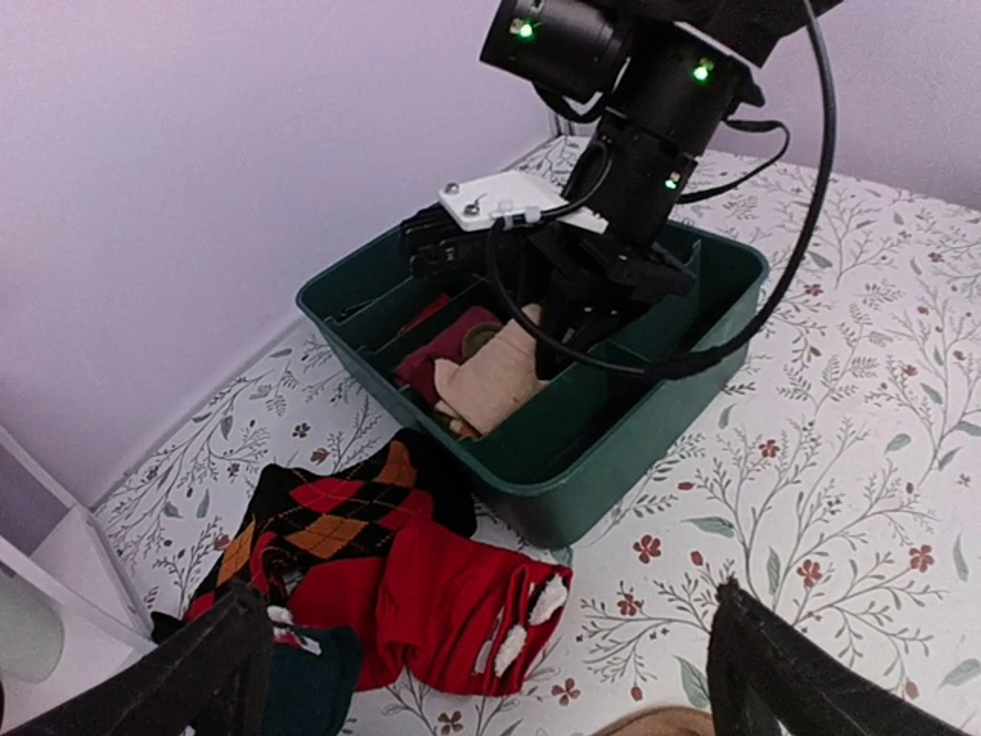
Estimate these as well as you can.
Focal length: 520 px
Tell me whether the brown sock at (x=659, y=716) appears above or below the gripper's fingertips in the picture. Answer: The brown sock at (x=659, y=716) appears below the gripper's fingertips in the picture.
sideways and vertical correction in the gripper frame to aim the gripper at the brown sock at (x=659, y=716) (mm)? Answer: Shift 81 mm to the right and 149 mm down.
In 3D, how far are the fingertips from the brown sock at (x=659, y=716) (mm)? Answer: The gap is 176 mm.
